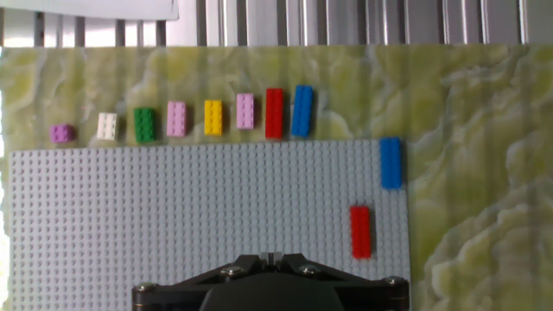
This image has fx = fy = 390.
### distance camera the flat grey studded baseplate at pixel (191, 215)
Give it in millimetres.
373

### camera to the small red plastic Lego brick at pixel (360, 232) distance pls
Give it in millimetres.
366

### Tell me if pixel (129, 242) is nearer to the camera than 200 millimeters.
No.

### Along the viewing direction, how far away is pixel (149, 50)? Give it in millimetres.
382

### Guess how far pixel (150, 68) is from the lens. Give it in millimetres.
381

